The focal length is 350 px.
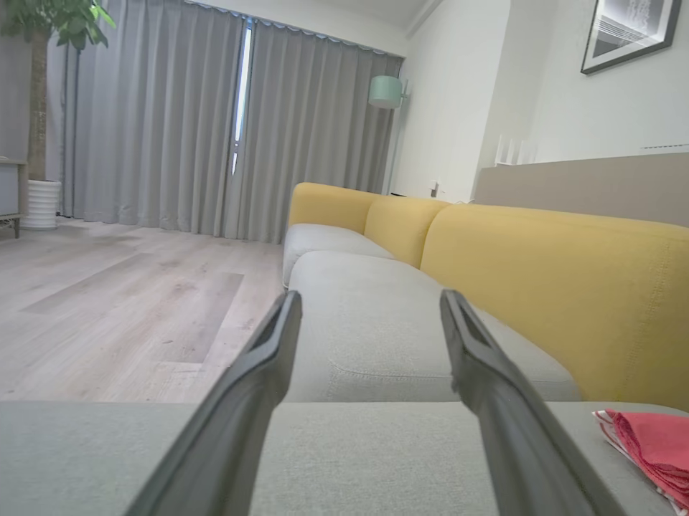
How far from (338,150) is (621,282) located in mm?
3219

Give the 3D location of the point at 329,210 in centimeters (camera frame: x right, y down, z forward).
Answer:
(-11.9, -37.7, 280.7)

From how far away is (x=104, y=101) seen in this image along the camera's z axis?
319.2 cm

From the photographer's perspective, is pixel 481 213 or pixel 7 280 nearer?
pixel 481 213

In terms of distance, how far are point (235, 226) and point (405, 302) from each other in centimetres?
299.0

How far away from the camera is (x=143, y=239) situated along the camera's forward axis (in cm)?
289.0

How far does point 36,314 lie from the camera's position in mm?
1316

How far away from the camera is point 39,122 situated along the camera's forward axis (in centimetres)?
255.7

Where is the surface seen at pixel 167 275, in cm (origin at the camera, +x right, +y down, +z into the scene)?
(-99.4, 10.0, 202.9)

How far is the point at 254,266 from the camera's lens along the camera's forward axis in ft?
8.309

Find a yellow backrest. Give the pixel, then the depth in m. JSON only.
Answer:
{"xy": [576, 287], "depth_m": 0.769}

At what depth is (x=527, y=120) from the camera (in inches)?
73.31

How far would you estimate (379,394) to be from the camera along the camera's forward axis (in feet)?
1.845

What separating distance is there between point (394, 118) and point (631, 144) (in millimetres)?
2636

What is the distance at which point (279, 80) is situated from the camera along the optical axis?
3.402 m

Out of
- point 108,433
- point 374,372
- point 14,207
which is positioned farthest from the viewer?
point 14,207

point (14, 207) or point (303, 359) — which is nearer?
point (303, 359)

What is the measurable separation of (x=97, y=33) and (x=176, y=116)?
88.4cm
